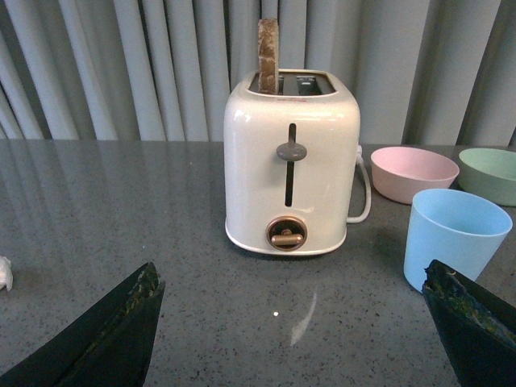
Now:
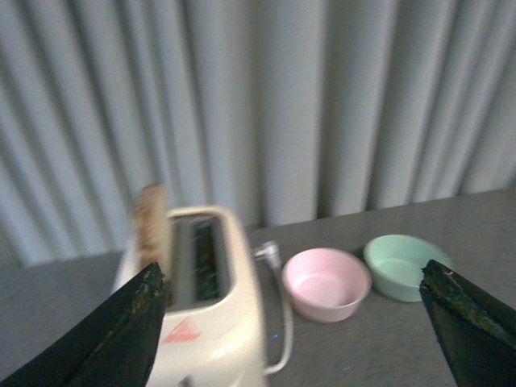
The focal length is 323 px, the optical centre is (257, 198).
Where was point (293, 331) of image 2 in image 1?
[372, 204]
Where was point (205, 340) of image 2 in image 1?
[311, 103]
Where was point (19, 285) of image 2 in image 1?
[136, 149]
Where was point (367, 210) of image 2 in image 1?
[462, 144]
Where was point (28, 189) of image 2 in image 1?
[155, 65]
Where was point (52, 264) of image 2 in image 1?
[161, 141]
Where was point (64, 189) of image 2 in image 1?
[182, 69]
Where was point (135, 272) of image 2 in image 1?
[249, 81]
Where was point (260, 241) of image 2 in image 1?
hidden
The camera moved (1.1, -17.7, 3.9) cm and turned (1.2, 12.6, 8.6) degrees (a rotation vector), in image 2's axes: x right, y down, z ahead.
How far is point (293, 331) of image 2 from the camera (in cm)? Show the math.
Match in image 1: (372, 204)
Lens distortion: small
With the camera's turn undone = (372, 204) rotated by (-1.2, -12.6, -8.6) degrees = (297, 199)
Parallax in y = 199 - 331 = -132 px
Pixels from centre = 199 - 198 = 1 px
Depth = (focal length · move down - pixels from centre · move ahead) / parallax = (323 · (-17.7) - 1 · 3.9) / (-132) = (-5717.1 - 3.9) / (-132) = -5721 / (-132) = 43.3 cm
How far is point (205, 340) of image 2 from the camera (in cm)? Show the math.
Match in image 1: (311, 103)
Lens distortion: small
With the camera's turn undone = (311, 103) rotated by (-1.2, -12.6, -8.6) degrees = (226, 109)
Parallax in y = 109 - 340 = -231 px
Pixels from centre = 109 - 198 = -89 px
Depth = (focal length · move down - pixels from centre · move ahead) / parallax = (323 · (-17.7) - (-89) · 3.9) / (-231) = (-5717.1 - (-347.1)) / (-231) = -5370 / (-231) = 23.2 cm
